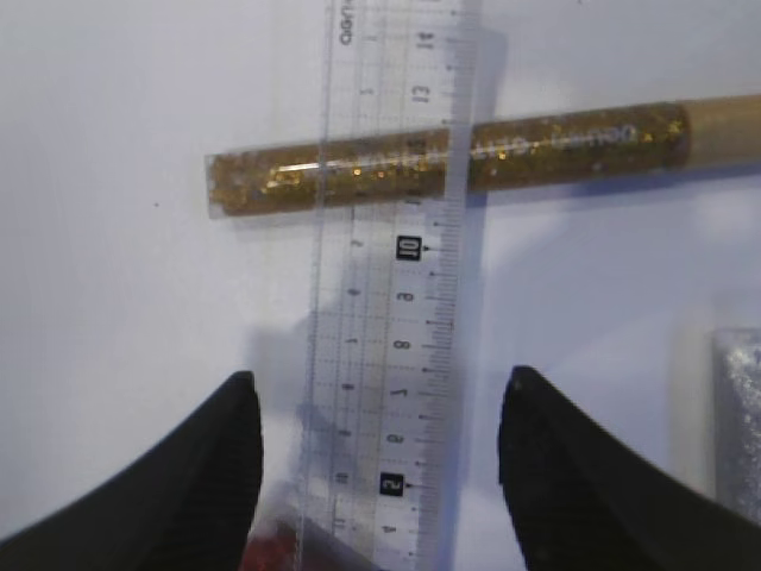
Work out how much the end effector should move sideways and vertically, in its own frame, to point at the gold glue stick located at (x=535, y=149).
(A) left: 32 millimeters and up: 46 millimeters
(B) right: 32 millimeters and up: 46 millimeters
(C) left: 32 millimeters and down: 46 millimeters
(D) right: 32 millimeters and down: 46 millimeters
(B)
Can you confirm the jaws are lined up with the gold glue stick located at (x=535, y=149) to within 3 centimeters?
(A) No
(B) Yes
(A)
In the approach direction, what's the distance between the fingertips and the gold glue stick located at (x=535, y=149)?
14 millimeters
